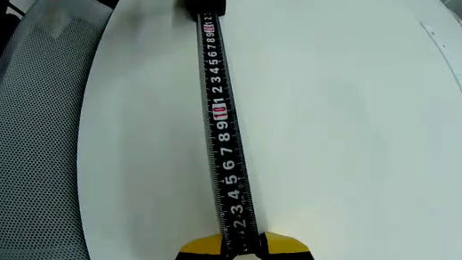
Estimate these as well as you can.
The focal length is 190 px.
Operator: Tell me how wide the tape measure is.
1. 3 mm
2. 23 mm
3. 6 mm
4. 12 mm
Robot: 2.
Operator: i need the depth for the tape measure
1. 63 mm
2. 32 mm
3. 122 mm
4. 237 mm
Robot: 3.
